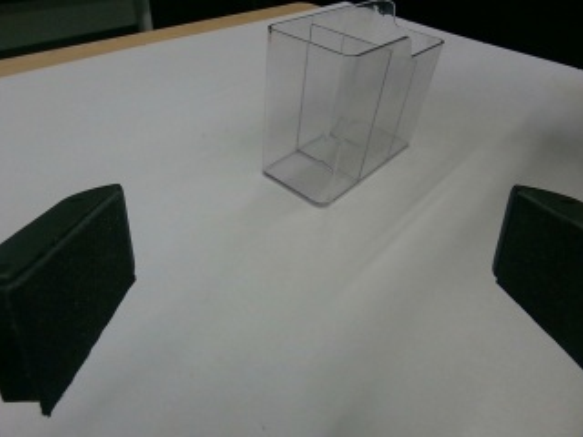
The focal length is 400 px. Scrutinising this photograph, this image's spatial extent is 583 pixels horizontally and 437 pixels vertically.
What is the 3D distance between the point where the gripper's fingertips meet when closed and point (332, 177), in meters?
0.147

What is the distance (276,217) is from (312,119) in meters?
0.067

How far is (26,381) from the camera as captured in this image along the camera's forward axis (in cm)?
6.2

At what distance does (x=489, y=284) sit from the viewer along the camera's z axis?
232 millimetres

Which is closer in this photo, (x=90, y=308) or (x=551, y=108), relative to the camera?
(x=90, y=308)

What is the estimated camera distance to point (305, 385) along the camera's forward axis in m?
0.178

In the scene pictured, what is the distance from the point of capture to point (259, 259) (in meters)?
0.232

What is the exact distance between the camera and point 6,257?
6.2 cm

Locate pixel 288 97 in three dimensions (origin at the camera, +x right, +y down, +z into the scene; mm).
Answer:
(-2, -74, 241)

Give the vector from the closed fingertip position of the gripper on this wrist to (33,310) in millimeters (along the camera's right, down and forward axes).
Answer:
(-49, 13, -50)

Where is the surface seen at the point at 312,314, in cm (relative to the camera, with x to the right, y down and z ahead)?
(1.1, 5.0, 20.7)

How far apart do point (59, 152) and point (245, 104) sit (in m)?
0.167

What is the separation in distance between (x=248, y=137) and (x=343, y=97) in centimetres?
13.3

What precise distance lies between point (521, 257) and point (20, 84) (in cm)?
44.7

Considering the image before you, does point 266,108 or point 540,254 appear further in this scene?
point 266,108

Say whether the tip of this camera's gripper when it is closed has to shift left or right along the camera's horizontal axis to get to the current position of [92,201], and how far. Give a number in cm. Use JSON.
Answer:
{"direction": "left", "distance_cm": 5.0}

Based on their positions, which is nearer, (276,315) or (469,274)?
(276,315)

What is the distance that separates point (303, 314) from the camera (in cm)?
20.6

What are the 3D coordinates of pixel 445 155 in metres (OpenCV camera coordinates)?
(0.130, -0.053, 0.337)

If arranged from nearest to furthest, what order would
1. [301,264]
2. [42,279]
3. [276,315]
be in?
[42,279] → [276,315] → [301,264]

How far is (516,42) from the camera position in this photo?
646 millimetres

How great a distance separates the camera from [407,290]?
22.4 cm

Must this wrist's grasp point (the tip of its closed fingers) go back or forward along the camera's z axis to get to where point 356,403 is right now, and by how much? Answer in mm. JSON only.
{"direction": "forward", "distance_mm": 62}

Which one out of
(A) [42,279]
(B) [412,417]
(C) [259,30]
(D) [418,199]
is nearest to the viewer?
(A) [42,279]

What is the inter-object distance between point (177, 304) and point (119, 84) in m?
0.284

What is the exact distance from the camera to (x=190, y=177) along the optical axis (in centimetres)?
28.6

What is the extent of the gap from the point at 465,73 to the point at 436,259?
0.341 m
